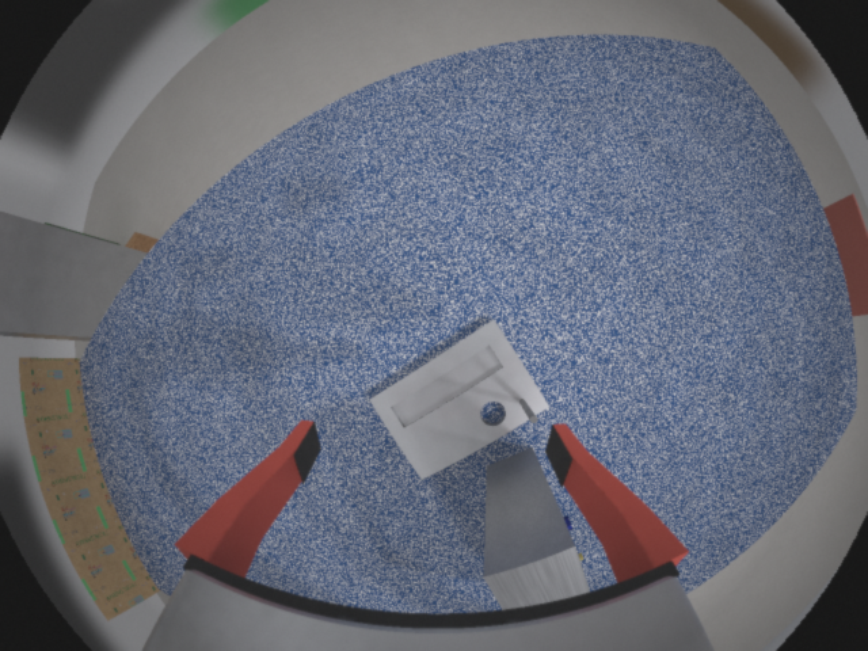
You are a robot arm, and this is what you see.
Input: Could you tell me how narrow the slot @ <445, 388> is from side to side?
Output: about 2 cm
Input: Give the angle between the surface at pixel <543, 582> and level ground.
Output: about 0°
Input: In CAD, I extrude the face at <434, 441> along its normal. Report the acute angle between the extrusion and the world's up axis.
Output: about 0°
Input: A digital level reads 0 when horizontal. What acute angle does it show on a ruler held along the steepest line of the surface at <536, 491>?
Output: about 90°
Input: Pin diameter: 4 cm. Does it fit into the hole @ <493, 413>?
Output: no
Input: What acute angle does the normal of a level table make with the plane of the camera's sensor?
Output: about 80°
